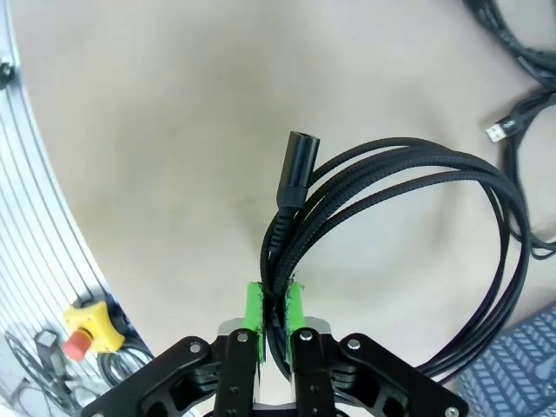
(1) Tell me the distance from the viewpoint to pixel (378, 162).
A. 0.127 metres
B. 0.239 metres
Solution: A.
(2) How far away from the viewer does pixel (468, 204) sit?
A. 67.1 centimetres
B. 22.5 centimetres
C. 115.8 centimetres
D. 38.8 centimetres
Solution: B.
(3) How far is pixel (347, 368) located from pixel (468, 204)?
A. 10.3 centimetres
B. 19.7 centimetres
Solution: B.
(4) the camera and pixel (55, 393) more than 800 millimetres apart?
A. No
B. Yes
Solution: A.
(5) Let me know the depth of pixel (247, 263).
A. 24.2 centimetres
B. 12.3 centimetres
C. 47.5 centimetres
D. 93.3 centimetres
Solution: A.
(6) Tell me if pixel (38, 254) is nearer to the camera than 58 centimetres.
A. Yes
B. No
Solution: A.
